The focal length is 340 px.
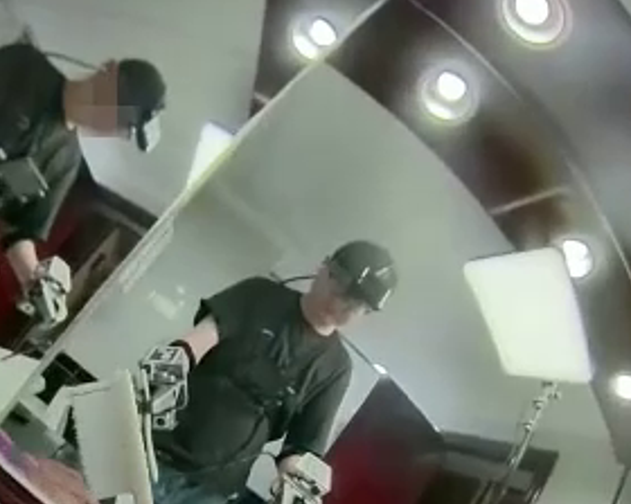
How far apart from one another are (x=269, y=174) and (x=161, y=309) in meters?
0.865

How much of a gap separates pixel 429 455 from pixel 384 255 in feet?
5.318

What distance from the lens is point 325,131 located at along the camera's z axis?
1431 millimetres

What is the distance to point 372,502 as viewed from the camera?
1684mm

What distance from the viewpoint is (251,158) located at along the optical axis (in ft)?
5.632

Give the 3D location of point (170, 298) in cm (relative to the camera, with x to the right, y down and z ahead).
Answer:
(-72.4, 21.4, 164.5)

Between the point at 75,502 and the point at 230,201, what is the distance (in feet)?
5.853

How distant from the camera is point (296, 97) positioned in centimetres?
136.5

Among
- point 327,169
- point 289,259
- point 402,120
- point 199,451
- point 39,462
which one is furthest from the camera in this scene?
point 289,259

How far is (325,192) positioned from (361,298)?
2.735ft

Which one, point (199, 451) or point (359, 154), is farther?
point (359, 154)

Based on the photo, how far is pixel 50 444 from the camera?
53.5 centimetres

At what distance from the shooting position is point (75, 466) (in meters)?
0.528

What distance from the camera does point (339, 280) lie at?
955 mm

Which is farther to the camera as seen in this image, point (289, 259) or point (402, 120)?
point (289, 259)

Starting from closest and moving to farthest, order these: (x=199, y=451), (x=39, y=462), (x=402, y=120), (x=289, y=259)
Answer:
(x=39, y=462)
(x=199, y=451)
(x=402, y=120)
(x=289, y=259)

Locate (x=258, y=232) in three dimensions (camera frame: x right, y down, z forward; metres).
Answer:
(-0.317, -0.115, 2.015)

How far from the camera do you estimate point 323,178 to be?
5.298ft

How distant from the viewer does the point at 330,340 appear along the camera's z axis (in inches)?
41.33

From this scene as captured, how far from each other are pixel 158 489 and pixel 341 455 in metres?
1.194

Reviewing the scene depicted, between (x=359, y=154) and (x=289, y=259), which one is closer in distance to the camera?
(x=359, y=154)

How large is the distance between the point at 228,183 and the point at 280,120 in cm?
58.9

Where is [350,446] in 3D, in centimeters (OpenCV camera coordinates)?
(25.4, 98.9, 170.4)
